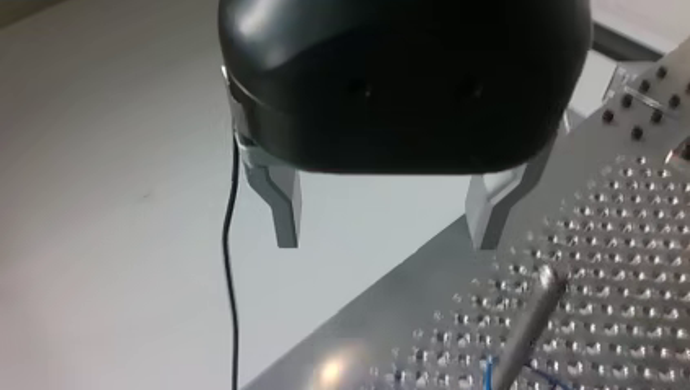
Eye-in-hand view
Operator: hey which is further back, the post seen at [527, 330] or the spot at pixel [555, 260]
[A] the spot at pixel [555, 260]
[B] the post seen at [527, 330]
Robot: A
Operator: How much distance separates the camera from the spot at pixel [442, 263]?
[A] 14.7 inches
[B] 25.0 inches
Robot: A
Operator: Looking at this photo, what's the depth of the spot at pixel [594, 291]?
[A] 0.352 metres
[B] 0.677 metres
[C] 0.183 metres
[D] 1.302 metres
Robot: A
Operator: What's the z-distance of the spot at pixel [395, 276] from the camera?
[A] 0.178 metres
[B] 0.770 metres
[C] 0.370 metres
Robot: C
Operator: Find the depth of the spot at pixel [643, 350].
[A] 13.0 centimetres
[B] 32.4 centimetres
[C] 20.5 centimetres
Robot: B
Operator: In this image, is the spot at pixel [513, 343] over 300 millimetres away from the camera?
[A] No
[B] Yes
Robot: A
